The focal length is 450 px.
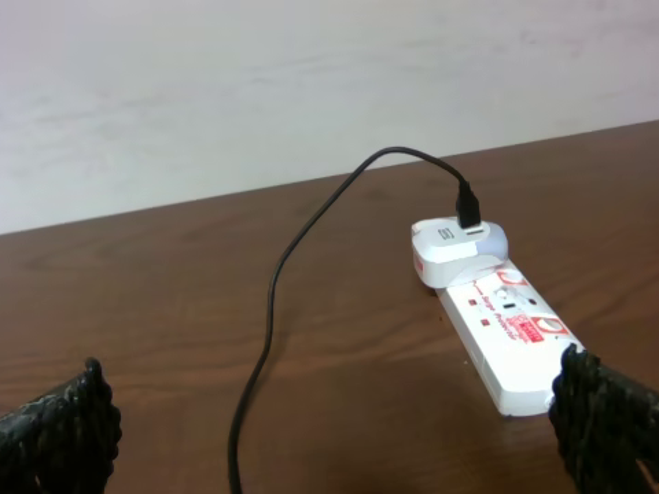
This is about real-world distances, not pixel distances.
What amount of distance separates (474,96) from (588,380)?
57.4 centimetres

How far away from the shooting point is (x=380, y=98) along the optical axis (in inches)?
22.78

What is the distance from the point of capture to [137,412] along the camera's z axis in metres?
0.318

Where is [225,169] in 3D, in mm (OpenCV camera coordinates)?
(-142, -106, 607)

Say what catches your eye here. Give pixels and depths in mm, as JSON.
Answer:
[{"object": "white adapter", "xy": [452, 247], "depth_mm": 330}]

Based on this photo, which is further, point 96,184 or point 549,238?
point 96,184

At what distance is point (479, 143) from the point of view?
0.625 m

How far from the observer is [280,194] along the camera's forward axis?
1.963ft

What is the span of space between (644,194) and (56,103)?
0.678 meters

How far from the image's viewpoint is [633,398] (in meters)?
0.072

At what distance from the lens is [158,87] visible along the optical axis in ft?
1.785

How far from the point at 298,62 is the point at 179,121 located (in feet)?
0.557

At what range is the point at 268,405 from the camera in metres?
0.306

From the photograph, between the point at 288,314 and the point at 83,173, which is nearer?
the point at 288,314

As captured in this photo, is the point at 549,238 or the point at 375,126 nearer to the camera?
the point at 549,238

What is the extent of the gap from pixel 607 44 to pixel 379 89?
0.300 meters

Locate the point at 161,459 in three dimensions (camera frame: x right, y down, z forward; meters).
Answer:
(-0.107, 0.135, 0.282)

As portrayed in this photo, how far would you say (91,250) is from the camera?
0.545 metres
